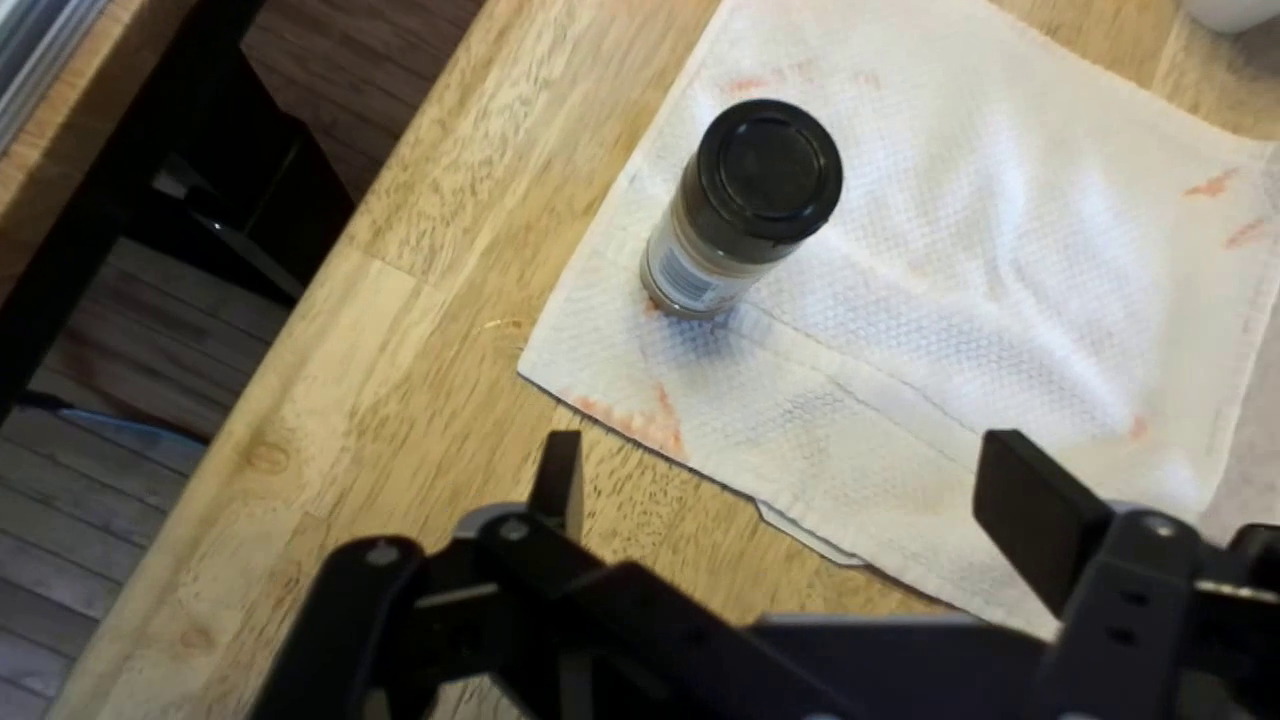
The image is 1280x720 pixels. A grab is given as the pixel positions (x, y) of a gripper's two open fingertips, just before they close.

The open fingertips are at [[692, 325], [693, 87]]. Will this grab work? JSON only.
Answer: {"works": true}

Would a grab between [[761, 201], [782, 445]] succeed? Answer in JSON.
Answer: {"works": false, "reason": "finger_hits_object"}

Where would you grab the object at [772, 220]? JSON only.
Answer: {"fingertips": [[660, 143], [818, 271]]}

